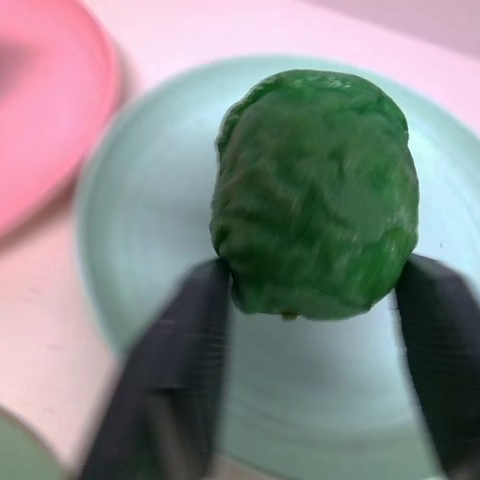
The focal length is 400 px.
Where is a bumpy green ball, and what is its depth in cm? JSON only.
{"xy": [315, 224], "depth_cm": 8.0}
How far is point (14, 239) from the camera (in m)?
0.151
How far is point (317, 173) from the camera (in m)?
0.081
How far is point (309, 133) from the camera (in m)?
0.084
